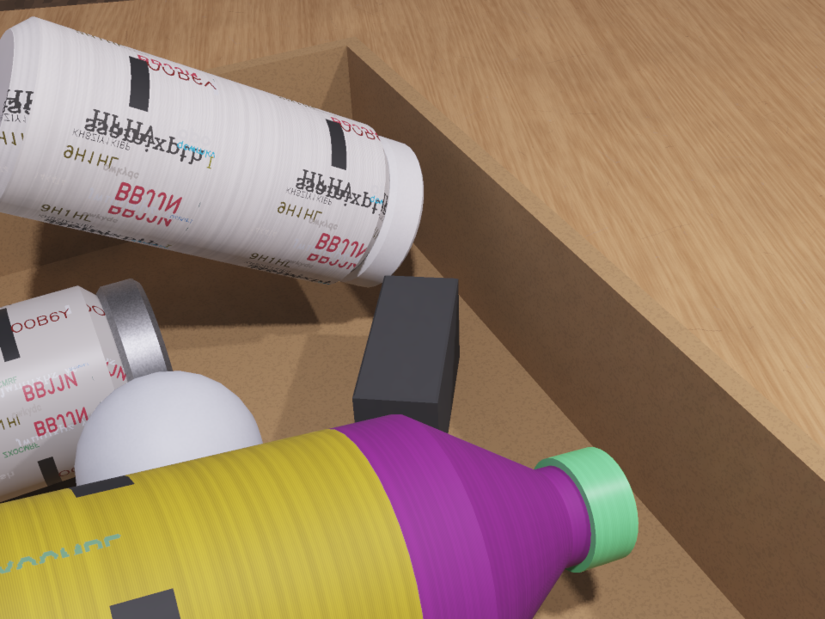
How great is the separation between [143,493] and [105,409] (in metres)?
0.101

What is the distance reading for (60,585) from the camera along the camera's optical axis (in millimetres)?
194

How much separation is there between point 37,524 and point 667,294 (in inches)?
12.23

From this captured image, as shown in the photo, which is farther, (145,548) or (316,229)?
(316,229)

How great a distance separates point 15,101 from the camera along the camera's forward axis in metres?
0.314

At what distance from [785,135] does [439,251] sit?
22.2 cm

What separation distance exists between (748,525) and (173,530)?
0.172m

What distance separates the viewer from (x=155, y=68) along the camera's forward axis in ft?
1.123

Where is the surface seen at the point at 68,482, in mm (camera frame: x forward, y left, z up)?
(373, 122, -61)

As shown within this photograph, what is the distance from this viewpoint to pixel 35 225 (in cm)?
47.2

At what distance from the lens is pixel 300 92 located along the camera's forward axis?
49.3 cm

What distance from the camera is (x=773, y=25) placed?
67.5 centimetres

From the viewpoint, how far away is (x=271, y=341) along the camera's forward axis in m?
0.432

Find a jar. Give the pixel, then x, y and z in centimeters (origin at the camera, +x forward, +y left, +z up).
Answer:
(66, 374), at (33.7, 11.1, -2.1)

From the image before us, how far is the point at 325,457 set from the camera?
0.752 feet

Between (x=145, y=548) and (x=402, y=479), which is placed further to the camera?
(x=402, y=479)

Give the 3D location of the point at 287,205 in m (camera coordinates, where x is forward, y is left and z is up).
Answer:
(0.360, 0.043, 0.036)
